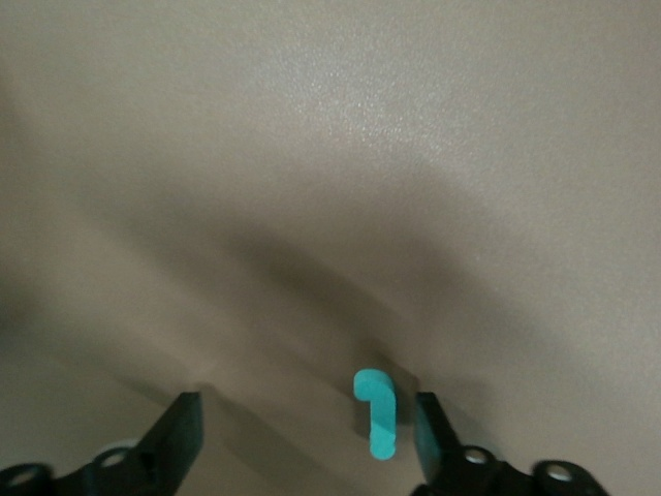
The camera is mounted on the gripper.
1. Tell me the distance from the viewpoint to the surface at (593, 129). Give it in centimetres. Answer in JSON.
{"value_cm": 12.9}
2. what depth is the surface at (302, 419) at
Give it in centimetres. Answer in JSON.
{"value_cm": 15.5}
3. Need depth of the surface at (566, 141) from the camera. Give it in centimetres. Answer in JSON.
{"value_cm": 13.0}
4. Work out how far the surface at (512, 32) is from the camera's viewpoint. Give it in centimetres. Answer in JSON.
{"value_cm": 12.5}
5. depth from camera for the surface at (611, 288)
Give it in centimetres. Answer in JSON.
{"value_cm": 13.8}
